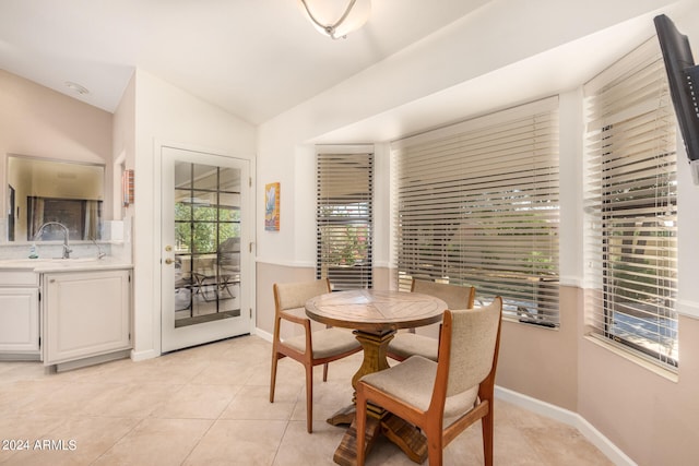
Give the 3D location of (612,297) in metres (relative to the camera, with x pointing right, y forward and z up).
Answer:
(1.52, 1.84, -0.37)

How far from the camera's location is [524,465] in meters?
1.65

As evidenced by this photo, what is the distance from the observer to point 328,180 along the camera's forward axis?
10.8 feet

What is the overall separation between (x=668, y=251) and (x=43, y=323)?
4.28 metres

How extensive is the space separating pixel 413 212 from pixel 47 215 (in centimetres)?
404

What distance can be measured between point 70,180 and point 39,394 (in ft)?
8.00

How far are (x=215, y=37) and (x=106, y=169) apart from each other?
2.60 m

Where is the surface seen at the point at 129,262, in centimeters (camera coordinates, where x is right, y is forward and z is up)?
(-216, 311, -29)

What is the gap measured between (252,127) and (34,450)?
10.7 feet

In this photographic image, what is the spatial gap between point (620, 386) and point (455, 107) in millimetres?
1962

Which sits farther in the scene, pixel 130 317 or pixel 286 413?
pixel 130 317

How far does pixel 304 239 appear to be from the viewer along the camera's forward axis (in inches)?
130

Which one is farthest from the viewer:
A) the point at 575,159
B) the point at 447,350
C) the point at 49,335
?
the point at 49,335

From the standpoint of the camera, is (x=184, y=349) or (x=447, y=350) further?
(x=184, y=349)

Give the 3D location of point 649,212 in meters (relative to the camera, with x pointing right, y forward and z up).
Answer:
(1.48, 1.57, 0.10)

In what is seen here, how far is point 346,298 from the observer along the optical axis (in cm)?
209

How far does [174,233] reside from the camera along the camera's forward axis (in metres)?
3.21

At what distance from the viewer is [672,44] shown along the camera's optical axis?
108cm

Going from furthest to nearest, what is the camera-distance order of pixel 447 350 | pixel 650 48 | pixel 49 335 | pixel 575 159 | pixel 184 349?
pixel 184 349, pixel 49 335, pixel 575 159, pixel 650 48, pixel 447 350

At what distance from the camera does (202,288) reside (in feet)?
11.1

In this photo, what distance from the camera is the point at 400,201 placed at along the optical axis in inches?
122

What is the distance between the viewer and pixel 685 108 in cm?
107

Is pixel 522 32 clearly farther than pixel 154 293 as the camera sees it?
No
